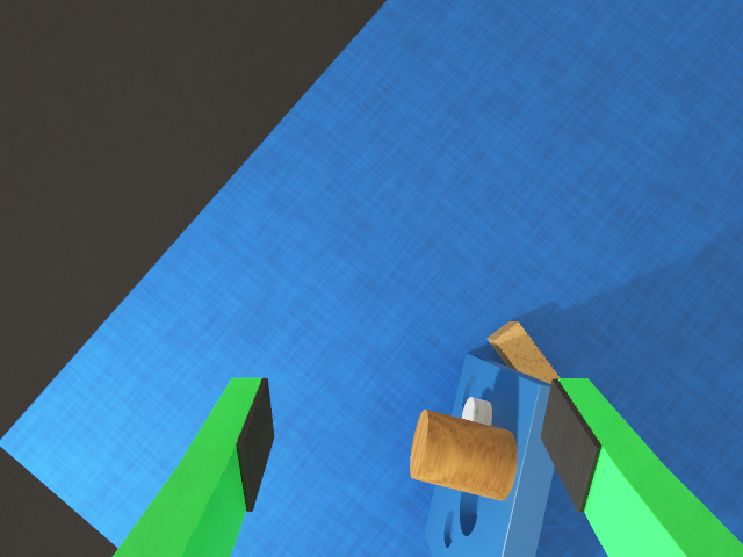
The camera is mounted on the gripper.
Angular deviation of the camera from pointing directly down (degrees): 4 degrees
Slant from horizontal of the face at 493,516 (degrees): 90 degrees
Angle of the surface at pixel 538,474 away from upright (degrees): 90 degrees
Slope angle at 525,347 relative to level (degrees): 0 degrees
